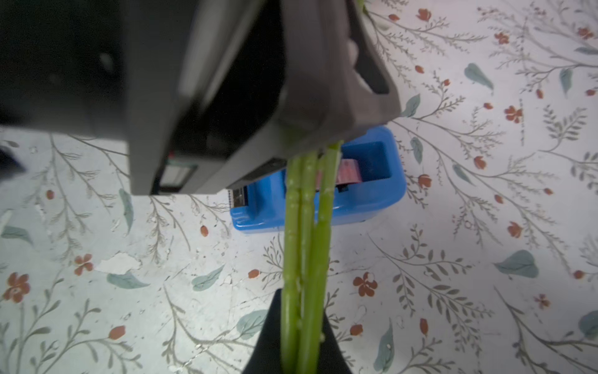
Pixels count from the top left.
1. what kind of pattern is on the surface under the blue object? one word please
floral
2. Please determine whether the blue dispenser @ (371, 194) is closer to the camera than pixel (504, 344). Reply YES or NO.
YES.
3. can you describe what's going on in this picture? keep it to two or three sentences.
a dark gripper with bright green fingers is reaching over a surface covered in a floral pattern of leaves and small orange-red flowers. behind it sits a blue plastic object that looks like a tape dispenser, partly hidden by the gripper.
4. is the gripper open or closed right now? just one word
closed
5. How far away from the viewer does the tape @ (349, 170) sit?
5.0 inches.
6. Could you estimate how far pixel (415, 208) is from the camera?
6.7 inches.
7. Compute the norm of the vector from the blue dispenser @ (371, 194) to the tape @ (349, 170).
0.7 inches.
